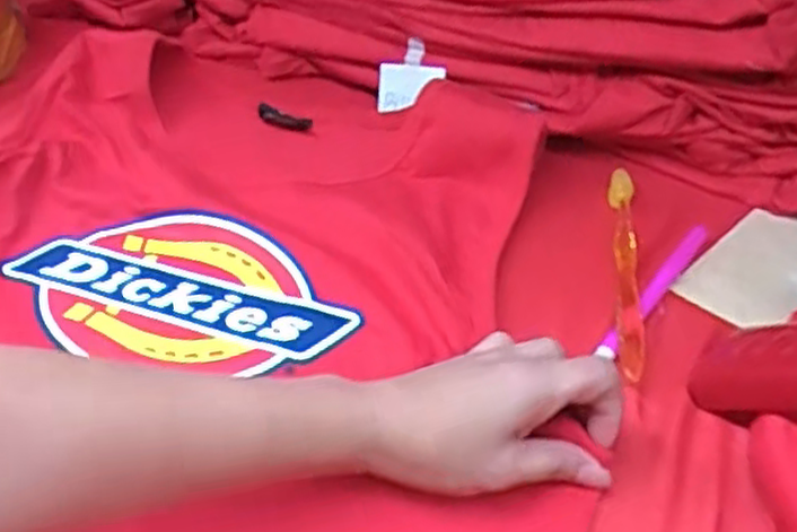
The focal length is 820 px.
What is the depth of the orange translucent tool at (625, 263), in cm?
50.0
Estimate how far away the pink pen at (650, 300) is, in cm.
48.6
